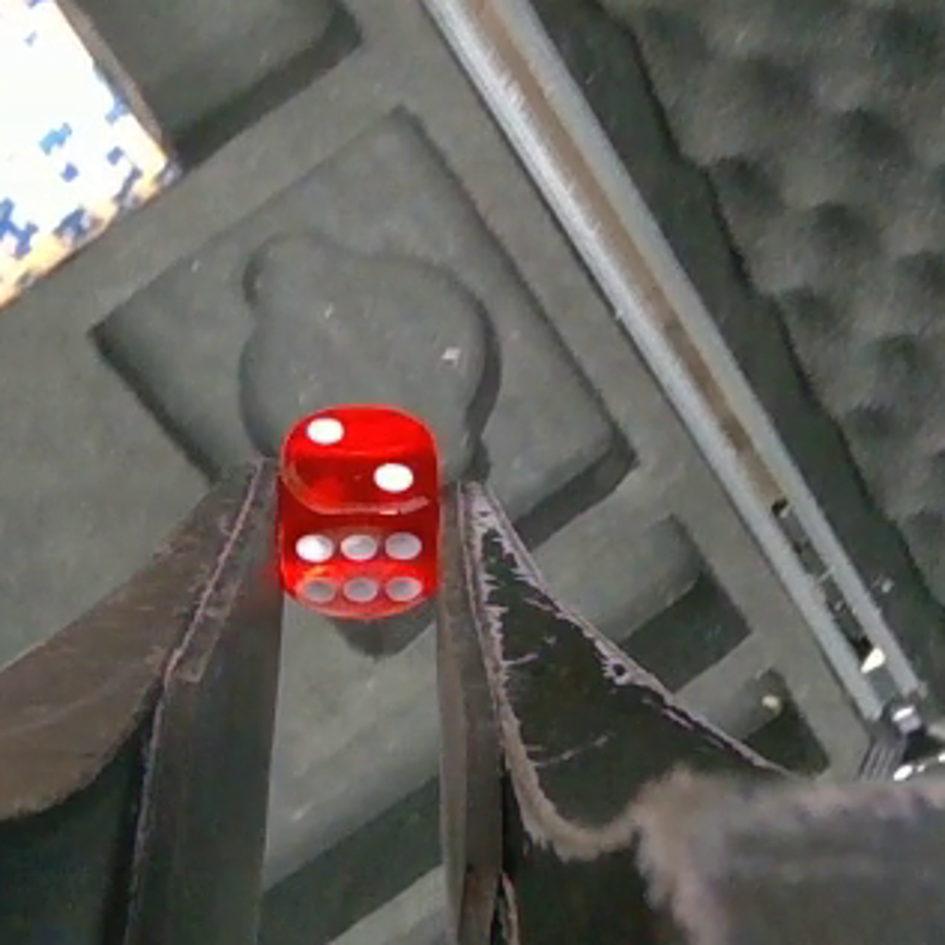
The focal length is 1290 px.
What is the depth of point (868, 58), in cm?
21.1
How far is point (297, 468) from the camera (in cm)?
13.9
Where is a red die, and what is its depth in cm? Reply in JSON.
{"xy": [354, 524], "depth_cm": 13.6}
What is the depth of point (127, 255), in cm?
21.2
